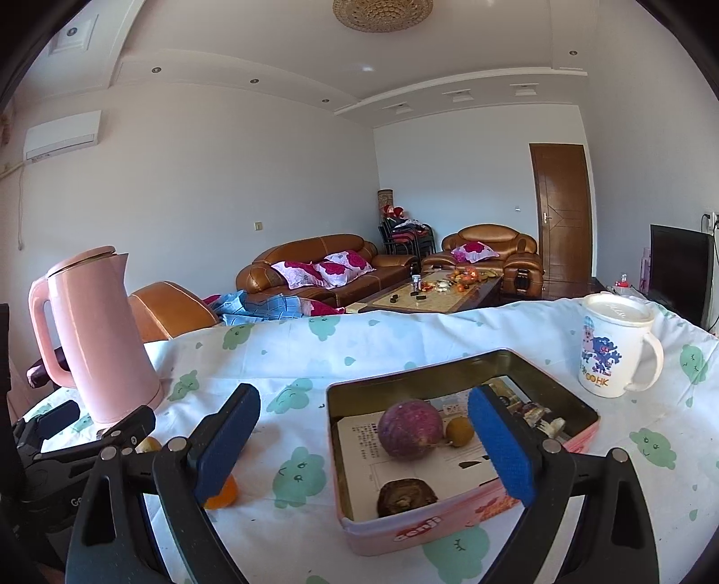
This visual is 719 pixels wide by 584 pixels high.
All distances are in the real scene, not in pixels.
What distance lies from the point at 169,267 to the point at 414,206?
3.708m

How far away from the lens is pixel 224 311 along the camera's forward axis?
127.4 centimetres

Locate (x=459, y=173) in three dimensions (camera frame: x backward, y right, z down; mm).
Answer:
(-3753, 1513, -2121)

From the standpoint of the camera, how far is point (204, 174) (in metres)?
2.143

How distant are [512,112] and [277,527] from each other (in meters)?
4.827

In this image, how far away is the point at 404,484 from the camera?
15.6 cm

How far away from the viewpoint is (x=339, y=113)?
3451mm

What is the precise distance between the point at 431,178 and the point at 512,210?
1.404 metres

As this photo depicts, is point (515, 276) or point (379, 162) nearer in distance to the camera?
point (515, 276)

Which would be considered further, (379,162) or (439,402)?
(379,162)

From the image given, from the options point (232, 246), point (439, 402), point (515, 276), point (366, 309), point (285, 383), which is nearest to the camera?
point (439, 402)

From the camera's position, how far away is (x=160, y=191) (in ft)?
5.948

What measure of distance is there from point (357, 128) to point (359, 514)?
4.917 m

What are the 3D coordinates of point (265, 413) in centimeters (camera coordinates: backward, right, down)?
(-28.4, -11.0, 11.8)

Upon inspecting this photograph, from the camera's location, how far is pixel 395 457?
20.8cm

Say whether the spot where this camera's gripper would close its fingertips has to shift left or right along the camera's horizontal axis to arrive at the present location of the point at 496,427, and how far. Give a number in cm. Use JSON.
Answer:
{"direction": "right", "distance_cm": 4.5}

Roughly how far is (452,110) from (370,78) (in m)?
1.597

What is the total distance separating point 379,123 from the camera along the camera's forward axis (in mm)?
3989

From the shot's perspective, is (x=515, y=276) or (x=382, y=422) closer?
(x=382, y=422)

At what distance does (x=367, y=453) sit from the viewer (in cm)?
21.7

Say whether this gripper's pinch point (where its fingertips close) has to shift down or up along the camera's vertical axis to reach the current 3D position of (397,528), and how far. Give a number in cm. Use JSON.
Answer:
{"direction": "down", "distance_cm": 8.3}

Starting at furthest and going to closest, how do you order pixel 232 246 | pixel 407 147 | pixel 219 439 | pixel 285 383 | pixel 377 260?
pixel 407 147 → pixel 377 260 → pixel 232 246 → pixel 285 383 → pixel 219 439

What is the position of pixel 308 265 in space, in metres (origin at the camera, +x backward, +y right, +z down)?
(-2.632, -0.529, -0.430)

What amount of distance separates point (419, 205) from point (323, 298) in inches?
113.74

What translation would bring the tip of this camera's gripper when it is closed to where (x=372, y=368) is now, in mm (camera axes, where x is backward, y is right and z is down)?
(-202, 11, 35)

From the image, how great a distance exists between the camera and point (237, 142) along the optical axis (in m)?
2.359

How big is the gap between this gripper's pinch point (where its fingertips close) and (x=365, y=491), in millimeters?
112
